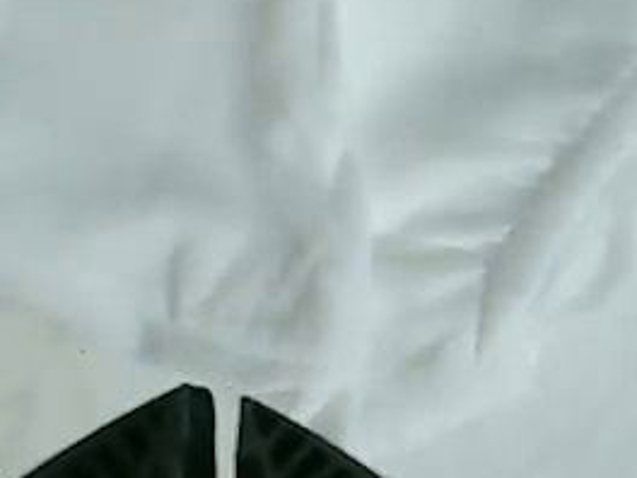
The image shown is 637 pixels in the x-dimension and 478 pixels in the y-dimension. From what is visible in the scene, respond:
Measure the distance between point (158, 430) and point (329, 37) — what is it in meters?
0.088

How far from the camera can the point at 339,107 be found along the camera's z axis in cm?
19.2

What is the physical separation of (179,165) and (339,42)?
3.5cm

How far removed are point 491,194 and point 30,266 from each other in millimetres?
85

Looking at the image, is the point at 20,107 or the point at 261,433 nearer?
the point at 261,433

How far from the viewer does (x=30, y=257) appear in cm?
19.7

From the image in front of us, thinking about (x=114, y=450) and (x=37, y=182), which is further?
(x=37, y=182)

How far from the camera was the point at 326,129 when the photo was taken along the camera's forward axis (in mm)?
193

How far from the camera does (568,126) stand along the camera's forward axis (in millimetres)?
196

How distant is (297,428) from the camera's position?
126 mm

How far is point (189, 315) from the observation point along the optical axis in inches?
7.96

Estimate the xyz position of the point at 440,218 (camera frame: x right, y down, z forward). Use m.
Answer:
(0.022, -0.004, 0.200)

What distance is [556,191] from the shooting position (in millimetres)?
200

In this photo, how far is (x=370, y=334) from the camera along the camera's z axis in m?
0.206

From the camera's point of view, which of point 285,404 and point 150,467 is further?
point 285,404

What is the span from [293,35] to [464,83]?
3.1 cm

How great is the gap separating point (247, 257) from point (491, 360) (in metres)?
0.051

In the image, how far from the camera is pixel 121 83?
0.188 meters

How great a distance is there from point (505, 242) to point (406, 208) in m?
0.020

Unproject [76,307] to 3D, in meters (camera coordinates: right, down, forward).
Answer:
(-0.045, 0.013, 0.200)

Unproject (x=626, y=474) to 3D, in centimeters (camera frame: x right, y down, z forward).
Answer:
(6.2, 4.7, 22.0)
